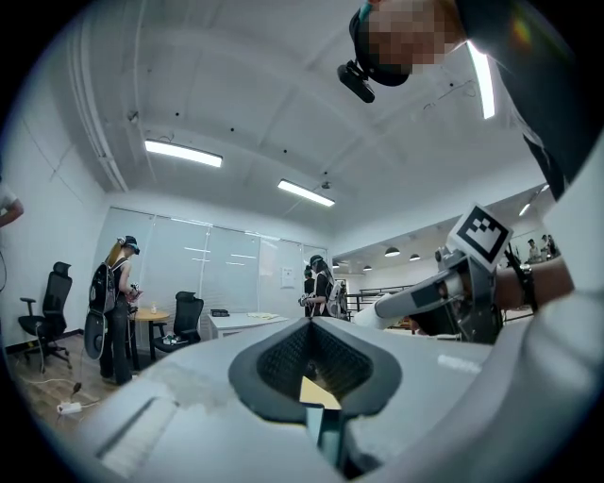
How far away does point (x=344, y=252) sit from the point where this was shot?

approx. 3.52 m

Point (x=196, y=319) — depth?

approx. 1.49 m

Which is more close to camera, point (x=295, y=245) or point (x=189, y=141)?

point (x=189, y=141)

Could you tell me how far apart point (x=344, y=252) and point (x=373, y=149) really are?

approx. 2.37 m

